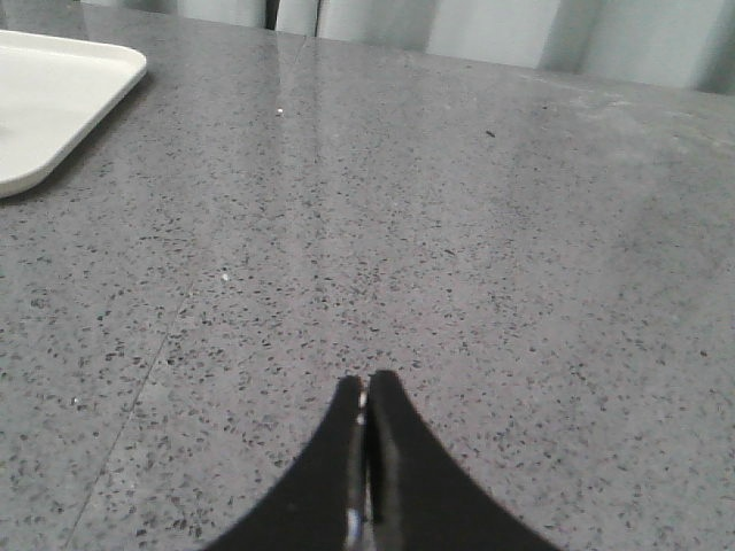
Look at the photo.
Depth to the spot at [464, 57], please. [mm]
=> 610
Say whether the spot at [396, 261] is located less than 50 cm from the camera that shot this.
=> Yes.
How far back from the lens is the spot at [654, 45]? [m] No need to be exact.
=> 0.59
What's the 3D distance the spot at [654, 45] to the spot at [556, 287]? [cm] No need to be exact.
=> 43
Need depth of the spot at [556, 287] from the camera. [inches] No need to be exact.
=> 11
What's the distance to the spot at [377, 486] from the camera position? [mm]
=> 87
